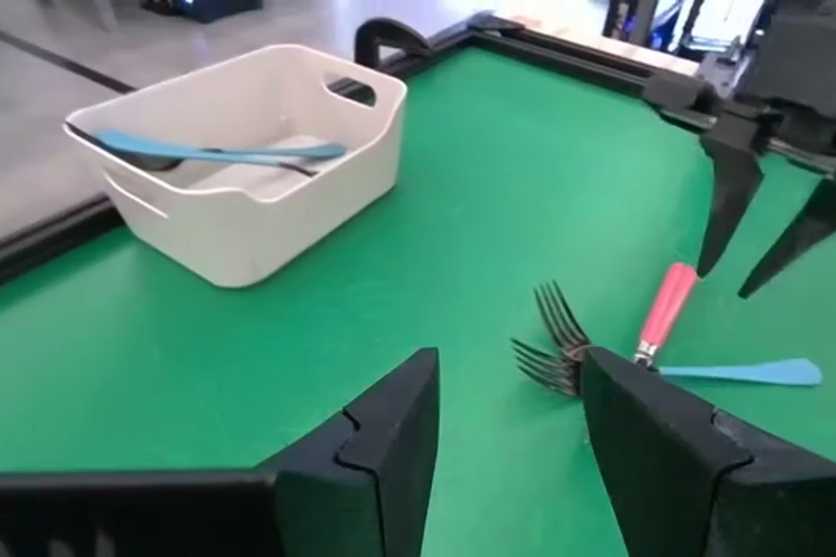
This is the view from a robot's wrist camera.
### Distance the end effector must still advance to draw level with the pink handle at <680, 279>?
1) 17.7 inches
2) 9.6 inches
2

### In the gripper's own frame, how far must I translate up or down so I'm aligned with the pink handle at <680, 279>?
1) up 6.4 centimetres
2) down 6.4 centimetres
2

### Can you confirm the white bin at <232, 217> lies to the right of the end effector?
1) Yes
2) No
2

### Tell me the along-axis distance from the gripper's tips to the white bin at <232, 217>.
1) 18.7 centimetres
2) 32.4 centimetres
1

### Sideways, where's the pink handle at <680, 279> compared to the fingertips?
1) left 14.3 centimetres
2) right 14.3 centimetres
2

